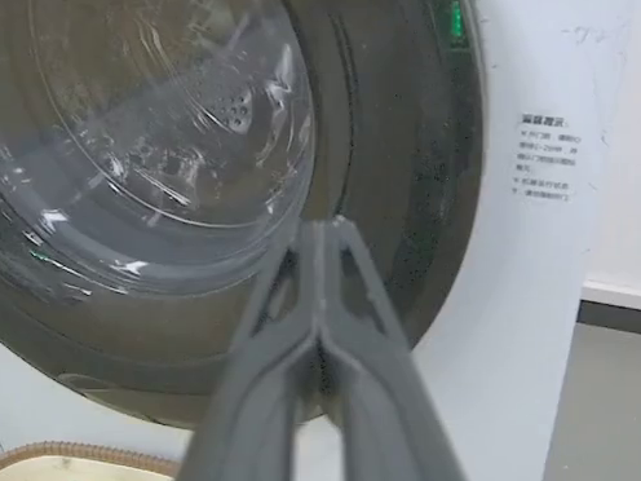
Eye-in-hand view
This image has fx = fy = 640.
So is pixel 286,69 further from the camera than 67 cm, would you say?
no
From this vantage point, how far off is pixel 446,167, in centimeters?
31.1
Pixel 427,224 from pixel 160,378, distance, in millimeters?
258
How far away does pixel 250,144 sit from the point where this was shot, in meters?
0.433
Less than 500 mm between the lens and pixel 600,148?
yes
